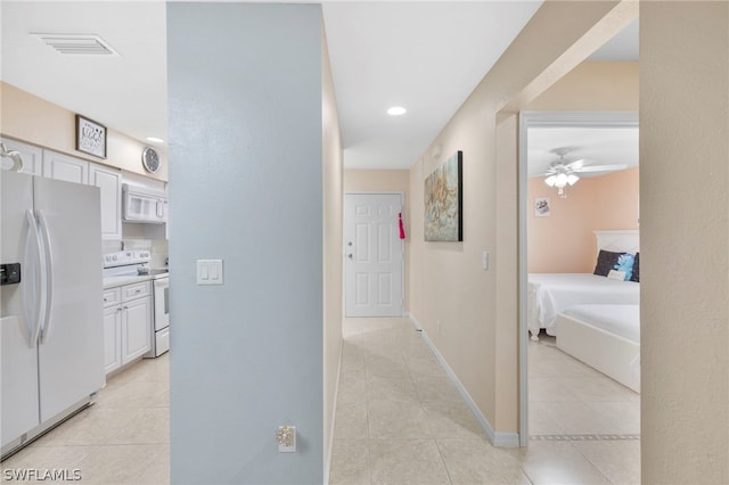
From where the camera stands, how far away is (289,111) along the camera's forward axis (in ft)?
5.17

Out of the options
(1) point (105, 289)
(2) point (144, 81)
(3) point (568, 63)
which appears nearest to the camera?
(3) point (568, 63)

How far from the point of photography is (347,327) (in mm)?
4805

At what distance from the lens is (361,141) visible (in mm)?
3844

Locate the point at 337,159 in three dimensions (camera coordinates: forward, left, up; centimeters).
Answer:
(305, 25, 77)

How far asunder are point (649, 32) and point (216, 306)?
193 centimetres

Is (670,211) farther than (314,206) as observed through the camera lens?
No

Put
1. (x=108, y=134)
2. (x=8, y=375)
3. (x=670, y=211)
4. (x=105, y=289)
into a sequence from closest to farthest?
(x=670, y=211) < (x=8, y=375) < (x=105, y=289) < (x=108, y=134)

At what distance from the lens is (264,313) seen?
5.19 feet

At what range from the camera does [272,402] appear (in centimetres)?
158

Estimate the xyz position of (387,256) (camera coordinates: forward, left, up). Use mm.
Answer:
(5414, -386, -235)

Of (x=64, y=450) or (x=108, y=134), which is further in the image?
(x=108, y=134)

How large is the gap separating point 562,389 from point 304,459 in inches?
94.4

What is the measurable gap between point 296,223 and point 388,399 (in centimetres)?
184

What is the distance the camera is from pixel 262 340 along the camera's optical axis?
1.58 metres

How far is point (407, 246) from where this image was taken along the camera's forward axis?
5469 mm

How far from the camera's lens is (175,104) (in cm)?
158

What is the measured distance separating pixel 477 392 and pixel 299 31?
8.30ft

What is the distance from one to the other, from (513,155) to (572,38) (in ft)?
2.48

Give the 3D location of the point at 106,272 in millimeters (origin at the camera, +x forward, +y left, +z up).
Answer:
(3430, 2699, -316)

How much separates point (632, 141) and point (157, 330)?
5987 mm

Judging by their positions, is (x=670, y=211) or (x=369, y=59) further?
(x=369, y=59)

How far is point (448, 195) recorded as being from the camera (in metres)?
3.05
